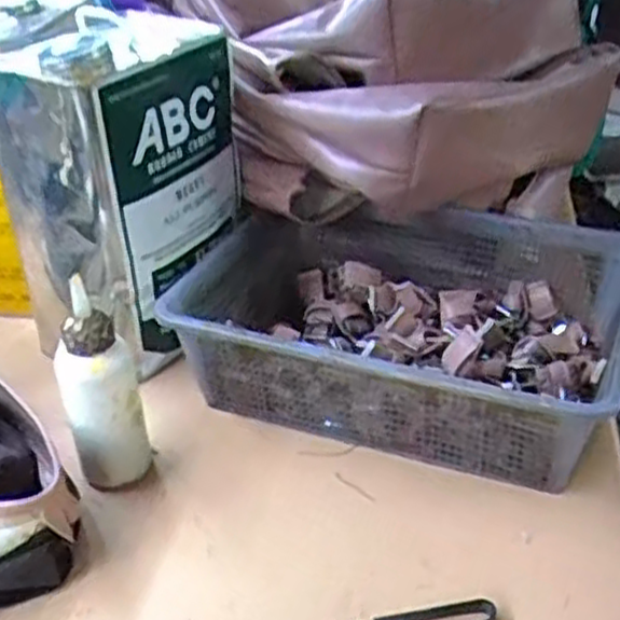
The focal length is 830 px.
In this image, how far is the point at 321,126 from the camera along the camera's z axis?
2.041 feet

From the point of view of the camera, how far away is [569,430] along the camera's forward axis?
47.6cm

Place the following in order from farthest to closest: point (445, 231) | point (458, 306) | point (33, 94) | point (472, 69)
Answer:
point (472, 69)
point (445, 231)
point (458, 306)
point (33, 94)

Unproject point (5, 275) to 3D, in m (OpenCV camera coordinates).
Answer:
(-0.253, -0.028, 0.706)

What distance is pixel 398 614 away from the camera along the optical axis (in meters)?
0.450

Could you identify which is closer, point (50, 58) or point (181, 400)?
point (50, 58)

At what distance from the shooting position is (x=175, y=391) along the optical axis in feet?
2.045

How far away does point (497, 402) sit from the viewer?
1.575 feet

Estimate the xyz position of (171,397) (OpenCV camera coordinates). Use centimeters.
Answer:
(-10.2, 6.5, 61.9)

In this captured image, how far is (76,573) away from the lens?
0.478 metres

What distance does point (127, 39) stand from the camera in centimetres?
57.7

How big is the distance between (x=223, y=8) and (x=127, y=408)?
37.0 cm

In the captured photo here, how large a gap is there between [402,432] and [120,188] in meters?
0.248

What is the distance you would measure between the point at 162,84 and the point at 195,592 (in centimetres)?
32.9

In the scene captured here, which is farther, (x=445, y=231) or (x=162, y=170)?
(x=445, y=231)

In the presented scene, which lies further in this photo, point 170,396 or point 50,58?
point 170,396

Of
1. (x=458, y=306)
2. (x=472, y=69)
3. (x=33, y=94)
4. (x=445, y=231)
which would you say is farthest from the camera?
(x=472, y=69)

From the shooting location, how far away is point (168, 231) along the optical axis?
61.0 cm

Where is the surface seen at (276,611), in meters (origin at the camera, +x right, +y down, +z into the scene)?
(-0.019, 0.167, 0.453)

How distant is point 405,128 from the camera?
574 mm

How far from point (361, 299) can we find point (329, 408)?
12.3cm

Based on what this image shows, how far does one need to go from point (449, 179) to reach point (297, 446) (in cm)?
27.1

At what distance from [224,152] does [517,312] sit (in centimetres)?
26.0
